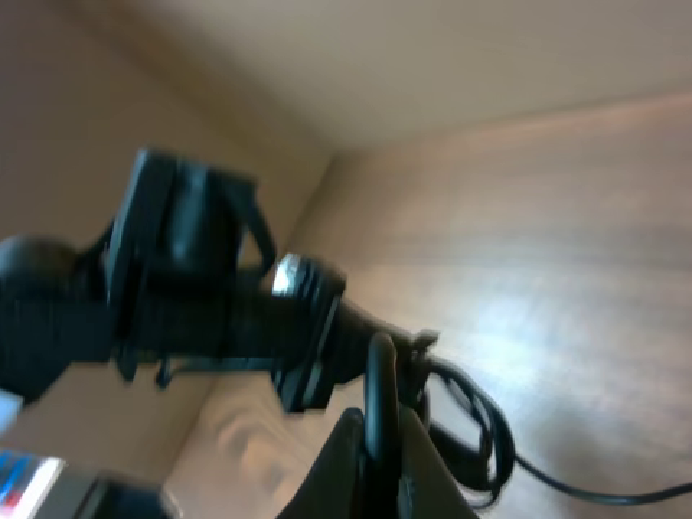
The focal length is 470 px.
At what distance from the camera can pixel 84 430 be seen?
0.85 meters

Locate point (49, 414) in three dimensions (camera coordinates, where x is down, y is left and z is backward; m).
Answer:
(0.261, 0.496, -0.820)

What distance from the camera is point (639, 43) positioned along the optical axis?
0.49m

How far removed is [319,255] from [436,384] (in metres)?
0.42

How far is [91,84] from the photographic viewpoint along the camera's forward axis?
0.83m

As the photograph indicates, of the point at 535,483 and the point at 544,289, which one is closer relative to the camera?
the point at 535,483

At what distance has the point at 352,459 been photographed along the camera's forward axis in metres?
0.07

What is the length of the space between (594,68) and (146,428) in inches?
37.40

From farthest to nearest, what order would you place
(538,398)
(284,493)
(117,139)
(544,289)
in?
(117,139)
(284,493)
(544,289)
(538,398)

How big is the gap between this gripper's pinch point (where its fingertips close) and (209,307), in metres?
0.21

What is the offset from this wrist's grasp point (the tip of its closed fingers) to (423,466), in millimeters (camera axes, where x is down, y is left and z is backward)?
(-5, -4, 28)

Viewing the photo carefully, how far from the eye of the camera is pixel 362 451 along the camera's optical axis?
0.242 feet

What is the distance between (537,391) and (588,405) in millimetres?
55

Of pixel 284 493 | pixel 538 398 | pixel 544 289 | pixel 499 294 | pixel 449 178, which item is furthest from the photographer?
pixel 449 178

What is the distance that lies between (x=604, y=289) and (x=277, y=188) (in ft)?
2.34

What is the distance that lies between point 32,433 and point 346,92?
2.593 feet

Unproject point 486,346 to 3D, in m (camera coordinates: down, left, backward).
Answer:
(0.103, -0.167, -0.543)

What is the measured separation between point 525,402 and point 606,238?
0.658 ft

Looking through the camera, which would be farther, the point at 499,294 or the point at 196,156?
the point at 196,156

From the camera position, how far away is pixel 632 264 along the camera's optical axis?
18.07 inches

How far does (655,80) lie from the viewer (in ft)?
1.72

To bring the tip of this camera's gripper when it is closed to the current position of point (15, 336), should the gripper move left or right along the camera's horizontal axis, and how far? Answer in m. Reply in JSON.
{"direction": "left", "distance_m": 0.167}

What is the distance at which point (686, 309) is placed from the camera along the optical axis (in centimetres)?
40.2

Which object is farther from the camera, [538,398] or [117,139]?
[117,139]

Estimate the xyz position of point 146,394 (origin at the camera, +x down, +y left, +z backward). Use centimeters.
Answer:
(25.3, 37.3, -90.5)

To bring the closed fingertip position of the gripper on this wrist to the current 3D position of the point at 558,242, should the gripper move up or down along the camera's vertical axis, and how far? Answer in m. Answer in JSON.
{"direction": "up", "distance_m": 0.054}

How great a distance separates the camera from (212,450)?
86.5 cm
